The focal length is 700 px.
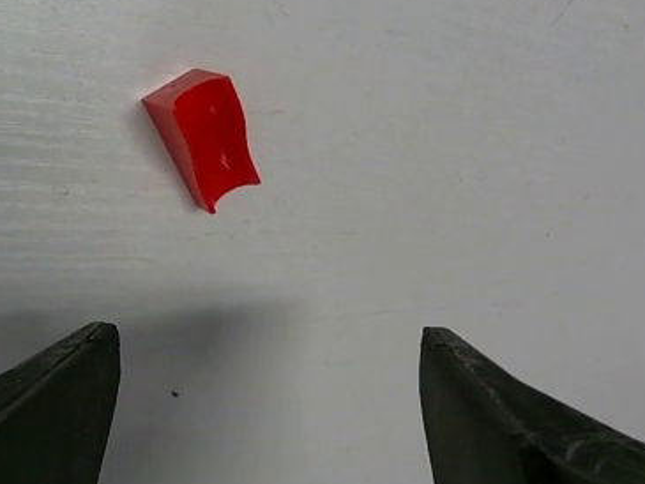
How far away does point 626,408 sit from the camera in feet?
1.124

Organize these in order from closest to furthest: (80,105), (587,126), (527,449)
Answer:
(527,449) → (80,105) → (587,126)

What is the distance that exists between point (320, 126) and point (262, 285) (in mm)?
48

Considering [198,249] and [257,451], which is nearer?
[198,249]

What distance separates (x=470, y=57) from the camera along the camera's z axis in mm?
219

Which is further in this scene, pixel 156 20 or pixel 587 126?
pixel 587 126

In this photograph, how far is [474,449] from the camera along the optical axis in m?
0.103

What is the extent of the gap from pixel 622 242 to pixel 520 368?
70mm

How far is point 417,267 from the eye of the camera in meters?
0.233

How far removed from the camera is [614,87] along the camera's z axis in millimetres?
262

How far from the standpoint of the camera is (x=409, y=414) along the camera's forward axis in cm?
25.3

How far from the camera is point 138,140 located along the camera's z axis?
0.167 m

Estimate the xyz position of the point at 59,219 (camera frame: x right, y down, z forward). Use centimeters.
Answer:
(-6.2, -0.5, 16.1)

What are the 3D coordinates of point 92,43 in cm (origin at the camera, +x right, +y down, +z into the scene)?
(-5.2, -4.5, 15.4)

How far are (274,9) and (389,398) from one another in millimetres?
138

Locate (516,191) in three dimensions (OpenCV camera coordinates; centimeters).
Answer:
(6.9, -1.8, 24.9)

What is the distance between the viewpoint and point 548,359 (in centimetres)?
29.2

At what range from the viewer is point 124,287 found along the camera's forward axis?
17.6 cm

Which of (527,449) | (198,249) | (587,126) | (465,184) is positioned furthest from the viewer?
(587,126)

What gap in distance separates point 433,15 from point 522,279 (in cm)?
11.0

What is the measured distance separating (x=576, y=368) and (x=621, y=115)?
110mm

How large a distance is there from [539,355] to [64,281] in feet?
0.651

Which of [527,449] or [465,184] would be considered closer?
[527,449]
